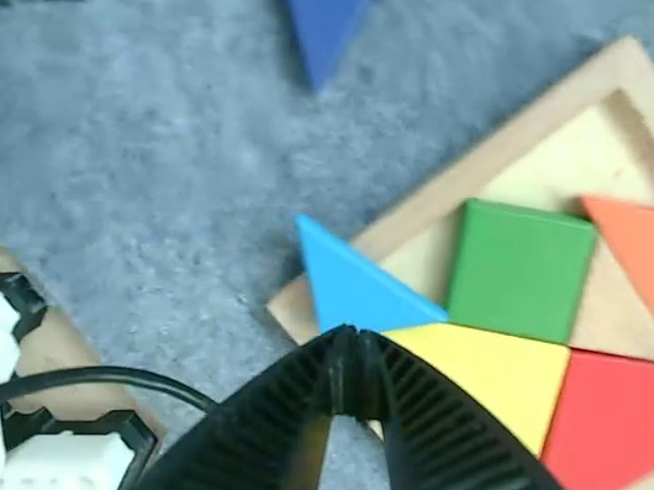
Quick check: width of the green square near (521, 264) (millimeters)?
I'd estimate 35 millimeters.
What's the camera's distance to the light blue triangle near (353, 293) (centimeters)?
Around 14.8 centimeters.
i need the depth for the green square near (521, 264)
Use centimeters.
I'd say 14.9 centimeters.
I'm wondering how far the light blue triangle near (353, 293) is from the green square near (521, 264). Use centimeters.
Around 4.6 centimeters.
